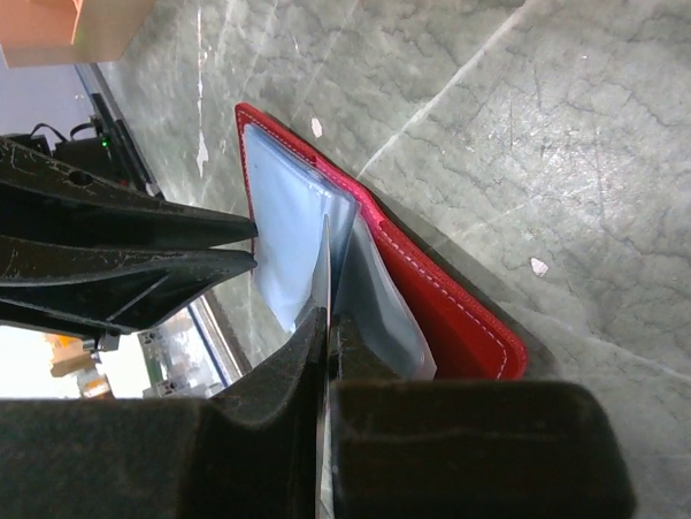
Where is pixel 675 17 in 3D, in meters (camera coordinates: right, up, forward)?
(0.052, 0.038, 0.070)

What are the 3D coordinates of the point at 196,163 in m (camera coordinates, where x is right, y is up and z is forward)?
(-0.102, 0.065, 0.310)

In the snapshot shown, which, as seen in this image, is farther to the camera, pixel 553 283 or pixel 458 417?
pixel 553 283

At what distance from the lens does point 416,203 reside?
133 millimetres

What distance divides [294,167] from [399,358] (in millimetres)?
79

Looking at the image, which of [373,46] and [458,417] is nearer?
[458,417]

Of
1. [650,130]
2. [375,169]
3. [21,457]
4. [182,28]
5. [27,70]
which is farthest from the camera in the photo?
[27,70]

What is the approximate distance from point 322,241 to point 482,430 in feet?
0.426

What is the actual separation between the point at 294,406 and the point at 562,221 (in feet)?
0.222

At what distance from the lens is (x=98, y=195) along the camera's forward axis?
0.204 meters

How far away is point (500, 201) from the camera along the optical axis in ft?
0.354

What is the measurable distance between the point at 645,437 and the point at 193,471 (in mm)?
100

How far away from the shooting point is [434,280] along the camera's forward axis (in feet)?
0.420

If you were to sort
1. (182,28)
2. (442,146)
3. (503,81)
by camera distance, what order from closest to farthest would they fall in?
(503,81)
(442,146)
(182,28)

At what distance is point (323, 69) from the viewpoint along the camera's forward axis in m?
0.153

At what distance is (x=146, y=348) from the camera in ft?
2.961

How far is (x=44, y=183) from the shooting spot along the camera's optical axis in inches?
7.66

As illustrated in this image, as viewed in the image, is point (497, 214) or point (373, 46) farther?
point (373, 46)

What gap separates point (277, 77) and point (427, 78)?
0.279 feet

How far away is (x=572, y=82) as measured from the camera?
86 mm

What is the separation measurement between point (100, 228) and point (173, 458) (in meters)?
0.220

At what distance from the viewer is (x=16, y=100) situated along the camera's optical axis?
2.350 ft

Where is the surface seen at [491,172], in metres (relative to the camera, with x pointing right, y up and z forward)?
(0.035, 0.021, 0.108)
